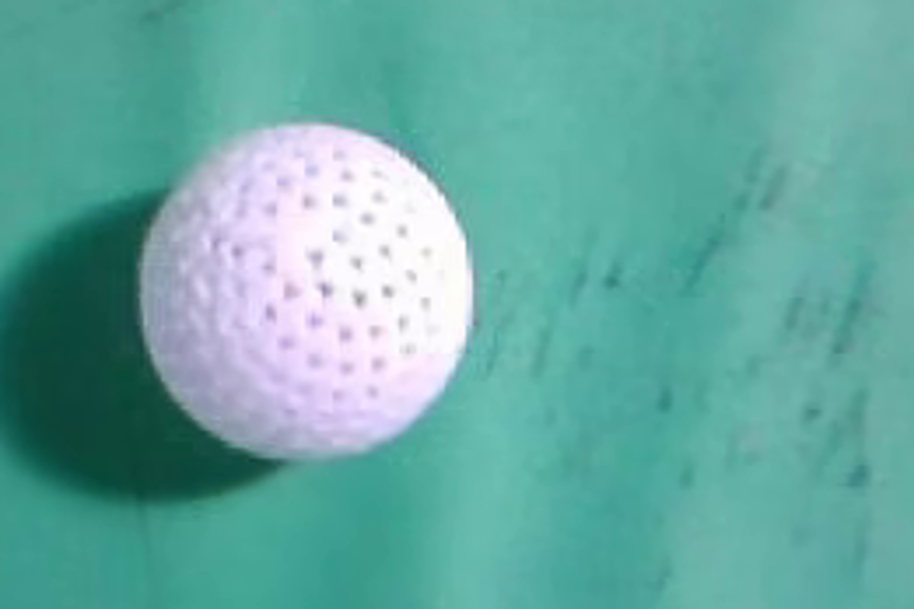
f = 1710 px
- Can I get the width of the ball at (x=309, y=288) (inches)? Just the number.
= 1.6
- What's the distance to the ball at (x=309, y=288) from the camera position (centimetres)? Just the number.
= 19.2
